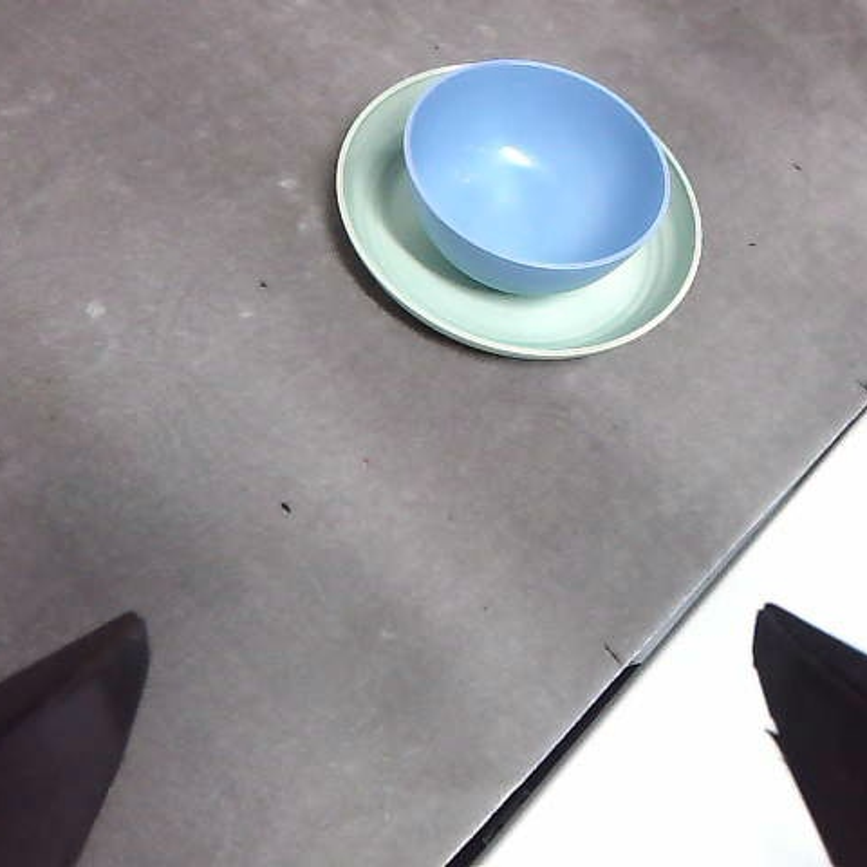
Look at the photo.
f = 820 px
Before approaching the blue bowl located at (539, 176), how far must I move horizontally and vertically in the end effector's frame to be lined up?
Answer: Right by 4.8 centimetres, then up by 4.5 centimetres.
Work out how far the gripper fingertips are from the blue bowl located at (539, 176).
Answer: Roughly 39.5 centimetres.
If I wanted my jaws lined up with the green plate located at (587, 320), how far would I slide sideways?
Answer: Right by 7.0 centimetres.
